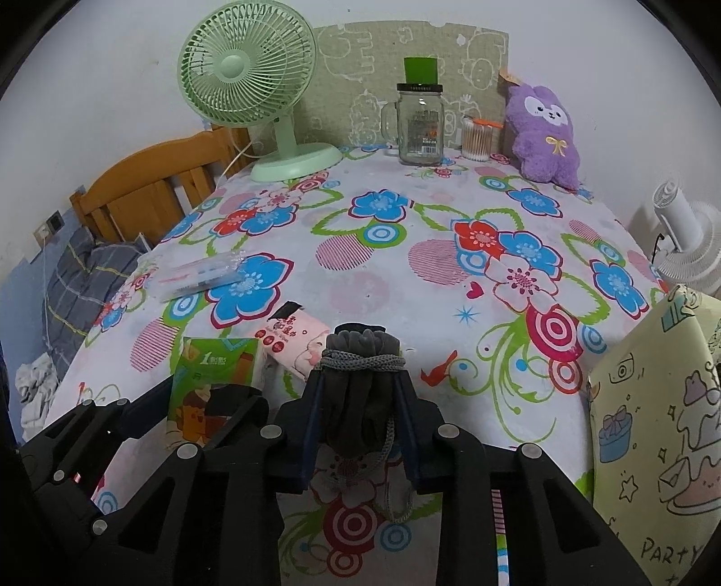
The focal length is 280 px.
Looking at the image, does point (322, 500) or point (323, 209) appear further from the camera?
point (323, 209)

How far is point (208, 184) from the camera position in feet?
1.949

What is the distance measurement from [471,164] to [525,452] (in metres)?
0.471

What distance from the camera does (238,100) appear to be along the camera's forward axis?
279mm

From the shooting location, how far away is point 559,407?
0.132m

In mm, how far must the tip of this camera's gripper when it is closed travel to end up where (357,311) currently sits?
81

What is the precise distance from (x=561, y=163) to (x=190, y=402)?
552 mm

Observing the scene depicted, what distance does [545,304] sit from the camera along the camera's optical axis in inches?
7.37

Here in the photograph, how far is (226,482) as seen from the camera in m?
0.062

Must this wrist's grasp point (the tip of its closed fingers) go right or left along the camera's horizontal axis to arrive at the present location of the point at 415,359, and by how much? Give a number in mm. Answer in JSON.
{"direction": "right", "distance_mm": 35}

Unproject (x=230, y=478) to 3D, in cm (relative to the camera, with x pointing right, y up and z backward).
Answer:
(-3.3, -4.4, -5.6)

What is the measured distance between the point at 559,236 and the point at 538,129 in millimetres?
236

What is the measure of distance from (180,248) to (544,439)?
419 millimetres

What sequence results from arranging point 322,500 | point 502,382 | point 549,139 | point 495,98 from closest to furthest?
point 322,500
point 502,382
point 549,139
point 495,98

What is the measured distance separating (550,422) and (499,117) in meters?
0.561

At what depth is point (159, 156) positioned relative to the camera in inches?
20.40

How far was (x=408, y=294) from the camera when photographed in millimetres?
209

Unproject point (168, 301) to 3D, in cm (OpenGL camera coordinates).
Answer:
(-19.4, 0.8, -23.6)

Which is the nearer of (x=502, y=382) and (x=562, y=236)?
(x=502, y=382)

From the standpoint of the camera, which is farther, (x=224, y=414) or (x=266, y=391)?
(x=266, y=391)

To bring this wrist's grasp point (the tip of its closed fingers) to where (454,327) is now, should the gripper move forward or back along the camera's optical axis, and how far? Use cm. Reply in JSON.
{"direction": "forward", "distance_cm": 5.5}

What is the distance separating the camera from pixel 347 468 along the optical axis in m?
0.129

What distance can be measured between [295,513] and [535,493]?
11.7 centimetres

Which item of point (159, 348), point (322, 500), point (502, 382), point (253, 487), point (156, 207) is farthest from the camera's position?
point (156, 207)

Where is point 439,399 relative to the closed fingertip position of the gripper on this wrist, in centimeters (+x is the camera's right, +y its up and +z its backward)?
(4.6, -1.5, -2.1)

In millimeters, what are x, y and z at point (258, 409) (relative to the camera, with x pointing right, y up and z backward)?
(-49, -49, -123)

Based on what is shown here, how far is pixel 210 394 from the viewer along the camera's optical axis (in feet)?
0.411
